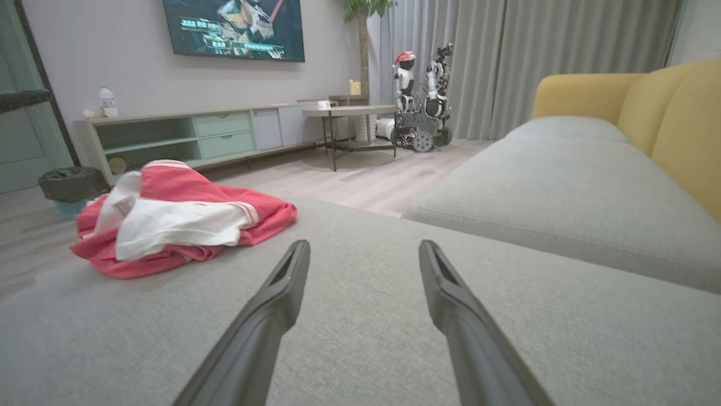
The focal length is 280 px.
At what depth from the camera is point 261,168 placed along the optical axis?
241.6cm

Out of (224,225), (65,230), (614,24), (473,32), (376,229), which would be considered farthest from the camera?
(473,32)

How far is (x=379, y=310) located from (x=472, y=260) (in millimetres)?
134

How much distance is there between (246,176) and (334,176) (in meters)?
0.708

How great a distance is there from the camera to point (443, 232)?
38.9 centimetres

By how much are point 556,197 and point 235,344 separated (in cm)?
61.5

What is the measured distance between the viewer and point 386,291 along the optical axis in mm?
258

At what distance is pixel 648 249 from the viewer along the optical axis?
394 millimetres

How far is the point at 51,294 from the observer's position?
30.3 cm

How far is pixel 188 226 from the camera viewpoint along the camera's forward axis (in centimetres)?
31.4

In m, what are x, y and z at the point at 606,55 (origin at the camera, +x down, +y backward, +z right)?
(-1.613, -2.518, 2.334)

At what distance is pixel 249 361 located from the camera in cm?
6.2

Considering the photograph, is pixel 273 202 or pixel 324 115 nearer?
pixel 273 202

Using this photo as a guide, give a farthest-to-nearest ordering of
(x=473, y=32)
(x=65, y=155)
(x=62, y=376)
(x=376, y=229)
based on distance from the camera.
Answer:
(x=473, y=32) → (x=65, y=155) → (x=376, y=229) → (x=62, y=376)

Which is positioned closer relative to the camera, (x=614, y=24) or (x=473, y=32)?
(x=614, y=24)

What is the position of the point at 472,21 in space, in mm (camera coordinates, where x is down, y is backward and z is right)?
(-2292, -3054, 1248)

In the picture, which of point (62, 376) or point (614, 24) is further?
point (614, 24)

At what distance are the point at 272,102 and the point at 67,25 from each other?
144.2 centimetres

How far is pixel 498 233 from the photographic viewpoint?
495 mm

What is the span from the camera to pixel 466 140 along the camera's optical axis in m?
3.432

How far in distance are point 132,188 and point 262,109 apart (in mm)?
2096

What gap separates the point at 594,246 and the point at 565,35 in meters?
3.364

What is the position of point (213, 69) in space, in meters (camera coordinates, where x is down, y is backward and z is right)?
(-1.216, -2.126, -1.149)
